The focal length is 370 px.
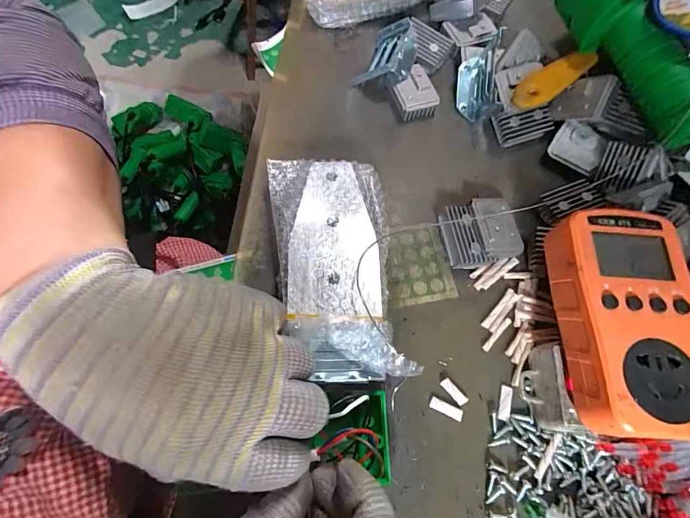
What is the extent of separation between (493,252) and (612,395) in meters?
0.111

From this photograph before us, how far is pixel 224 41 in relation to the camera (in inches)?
52.65

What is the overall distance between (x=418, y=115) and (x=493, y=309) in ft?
0.561

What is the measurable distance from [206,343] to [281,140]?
206mm

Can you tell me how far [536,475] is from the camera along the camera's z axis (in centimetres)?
22.7

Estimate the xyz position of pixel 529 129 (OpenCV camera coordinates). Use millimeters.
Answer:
(154, -107, 316)

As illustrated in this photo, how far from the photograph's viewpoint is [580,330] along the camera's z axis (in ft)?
0.691

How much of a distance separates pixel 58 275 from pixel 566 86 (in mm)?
352

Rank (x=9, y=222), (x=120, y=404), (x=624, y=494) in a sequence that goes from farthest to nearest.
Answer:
(x=624, y=494) → (x=9, y=222) → (x=120, y=404)

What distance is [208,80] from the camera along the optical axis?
1.291 meters

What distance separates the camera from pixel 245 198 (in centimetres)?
29.1

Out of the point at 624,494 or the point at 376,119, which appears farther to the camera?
the point at 376,119

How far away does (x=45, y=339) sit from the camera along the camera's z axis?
0.136 meters

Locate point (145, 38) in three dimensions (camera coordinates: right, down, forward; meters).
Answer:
(-0.672, -0.738, 1.261)

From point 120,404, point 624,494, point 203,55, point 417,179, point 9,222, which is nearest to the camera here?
point 120,404

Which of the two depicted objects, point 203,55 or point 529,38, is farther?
point 203,55

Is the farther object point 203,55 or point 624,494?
point 203,55

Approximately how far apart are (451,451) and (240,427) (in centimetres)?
15.1

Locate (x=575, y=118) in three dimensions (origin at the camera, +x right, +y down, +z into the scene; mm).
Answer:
(183, -111, 302)

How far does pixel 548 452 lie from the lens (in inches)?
9.12

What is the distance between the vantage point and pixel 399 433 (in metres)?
0.231

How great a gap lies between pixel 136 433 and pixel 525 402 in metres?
0.230

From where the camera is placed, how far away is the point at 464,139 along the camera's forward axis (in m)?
0.318
